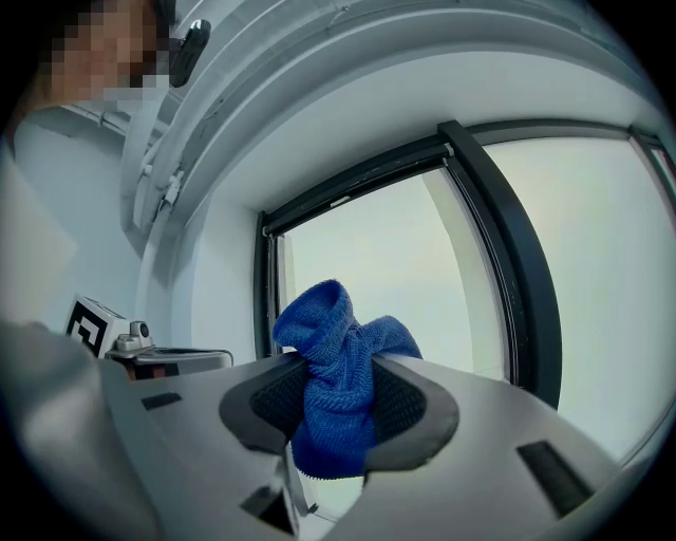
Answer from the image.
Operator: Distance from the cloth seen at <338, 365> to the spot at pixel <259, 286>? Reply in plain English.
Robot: Around 67.2 centimeters, point to point.
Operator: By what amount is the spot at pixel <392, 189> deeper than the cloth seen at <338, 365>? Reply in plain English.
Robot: by 49.1 centimeters
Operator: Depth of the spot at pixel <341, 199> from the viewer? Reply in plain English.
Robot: It's about 56.0 centimeters away.
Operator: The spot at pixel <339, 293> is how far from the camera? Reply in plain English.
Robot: About 9.9 centimeters from the camera.
